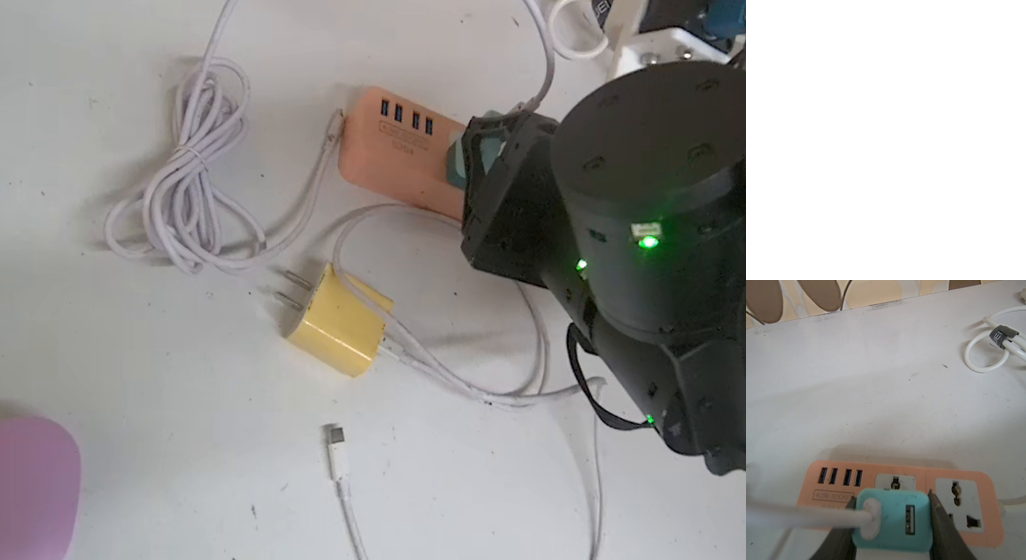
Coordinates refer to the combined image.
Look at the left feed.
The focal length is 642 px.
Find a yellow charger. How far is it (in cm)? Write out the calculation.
Position in the image: (337, 322)
Opposite edges: (309, 304), (380, 342)
Size in the image = √((380 - 309)² + (342 - 304)²) = 81 px
True size ≈ 4.1 cm
Distance = focal length × true size / size in the image = 642 × 4.1 / 81 = 32.5 cm
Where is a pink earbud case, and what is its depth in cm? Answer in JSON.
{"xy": [15, 503], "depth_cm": 23.5}
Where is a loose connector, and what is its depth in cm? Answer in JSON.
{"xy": [334, 440], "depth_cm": 32.3}
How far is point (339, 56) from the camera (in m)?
0.428
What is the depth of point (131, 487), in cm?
27.7
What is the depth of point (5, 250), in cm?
28.6
